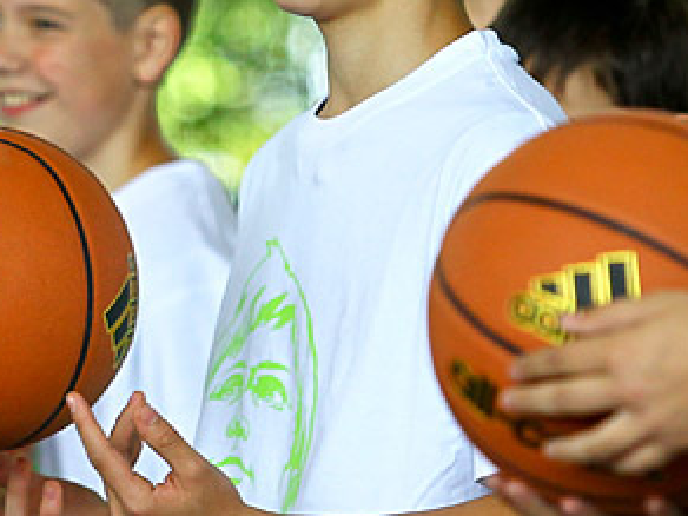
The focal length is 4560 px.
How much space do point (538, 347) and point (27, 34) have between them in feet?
16.1

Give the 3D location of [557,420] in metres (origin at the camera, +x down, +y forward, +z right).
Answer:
(0.17, 4.90, 0.23)

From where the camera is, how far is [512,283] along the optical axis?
16.9 feet

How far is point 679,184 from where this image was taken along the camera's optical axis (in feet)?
17.1

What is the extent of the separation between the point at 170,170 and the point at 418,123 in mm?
2478

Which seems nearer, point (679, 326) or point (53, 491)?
point (679, 326)

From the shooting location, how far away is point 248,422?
7209 millimetres

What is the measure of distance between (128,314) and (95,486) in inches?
55.9

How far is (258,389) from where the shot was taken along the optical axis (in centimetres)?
721

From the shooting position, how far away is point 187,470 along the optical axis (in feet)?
20.2

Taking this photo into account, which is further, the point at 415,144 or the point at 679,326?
the point at 415,144

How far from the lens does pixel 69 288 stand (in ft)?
24.0

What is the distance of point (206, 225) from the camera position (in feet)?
30.5

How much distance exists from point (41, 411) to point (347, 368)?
0.67 meters

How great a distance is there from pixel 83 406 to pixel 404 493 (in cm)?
51

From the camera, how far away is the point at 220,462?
288 inches

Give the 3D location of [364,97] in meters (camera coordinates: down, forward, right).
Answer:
(-0.26, 7.47, 0.03)

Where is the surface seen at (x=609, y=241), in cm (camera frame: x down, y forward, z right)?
(-2, 511, 30)

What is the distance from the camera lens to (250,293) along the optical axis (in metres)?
7.45

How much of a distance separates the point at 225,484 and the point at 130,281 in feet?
4.73

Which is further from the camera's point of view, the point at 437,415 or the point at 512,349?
the point at 437,415
